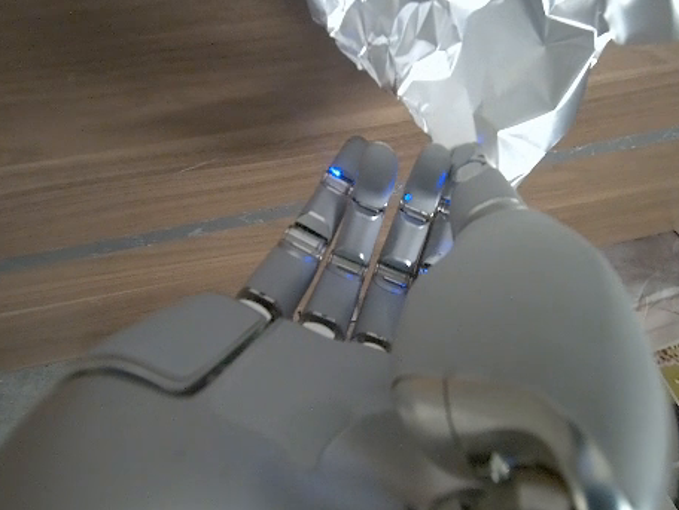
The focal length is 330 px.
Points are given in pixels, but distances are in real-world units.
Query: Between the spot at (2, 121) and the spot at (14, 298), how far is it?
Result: Approximately 22.5cm.
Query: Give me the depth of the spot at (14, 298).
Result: Approximately 35.9cm.
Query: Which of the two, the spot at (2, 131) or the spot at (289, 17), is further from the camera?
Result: The spot at (2, 131).
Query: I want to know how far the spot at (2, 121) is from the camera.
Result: Approximately 20.2cm.
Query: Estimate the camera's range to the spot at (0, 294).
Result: Approximately 34.8cm.
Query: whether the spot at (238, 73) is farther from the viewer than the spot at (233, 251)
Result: No.
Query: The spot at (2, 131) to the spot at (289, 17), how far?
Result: Approximately 16.4cm.
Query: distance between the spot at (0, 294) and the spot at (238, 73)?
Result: Approximately 31.7cm.
